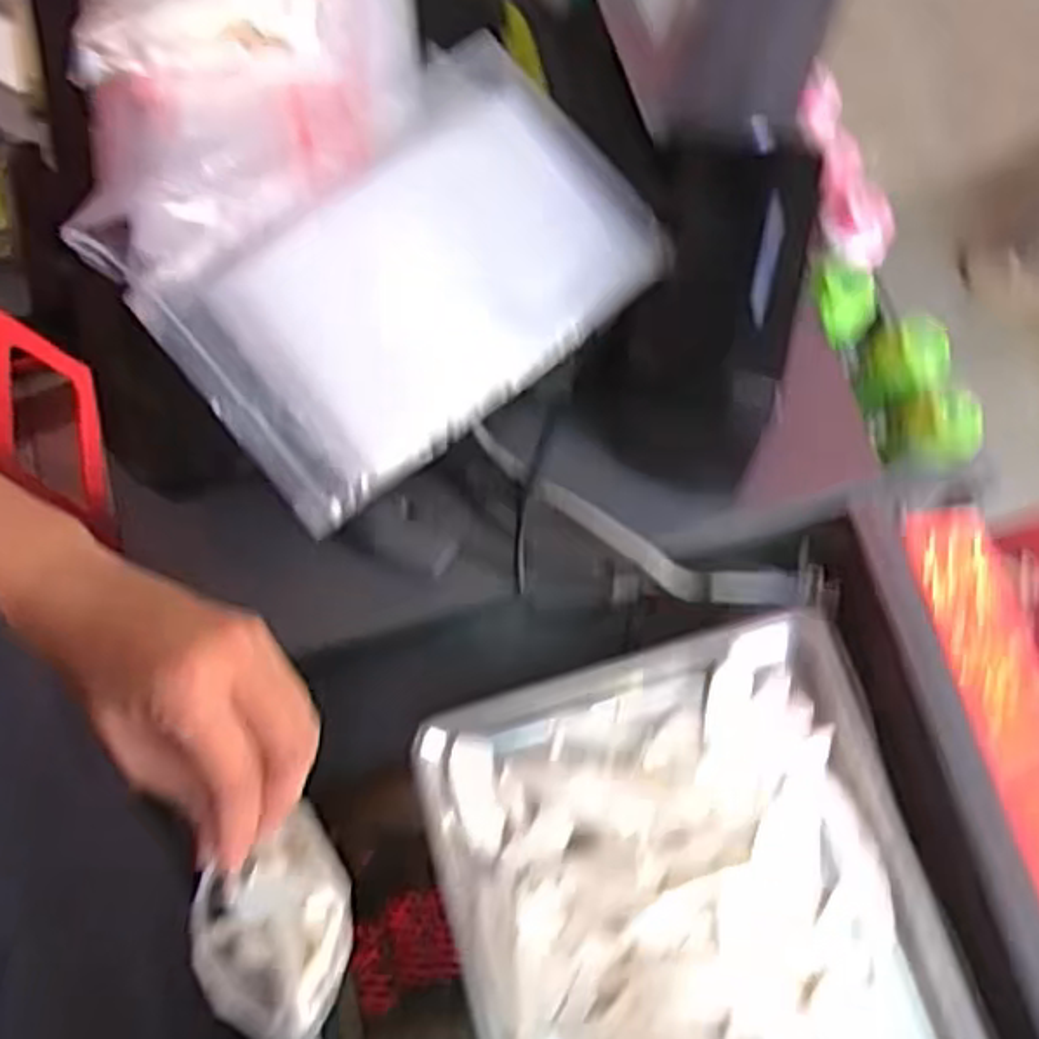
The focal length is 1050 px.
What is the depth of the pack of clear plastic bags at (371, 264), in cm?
56.9
